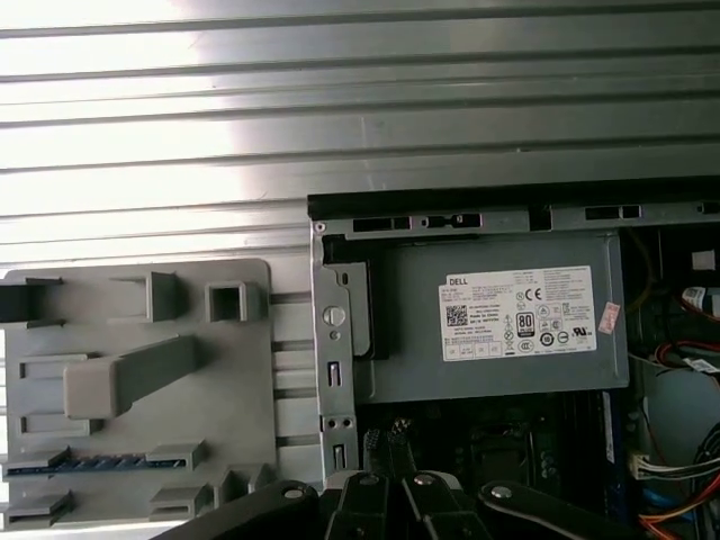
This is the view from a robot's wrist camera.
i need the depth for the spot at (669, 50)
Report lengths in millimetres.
386
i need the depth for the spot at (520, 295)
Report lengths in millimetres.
220
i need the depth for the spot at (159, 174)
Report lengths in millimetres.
376
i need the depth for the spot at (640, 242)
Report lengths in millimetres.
302
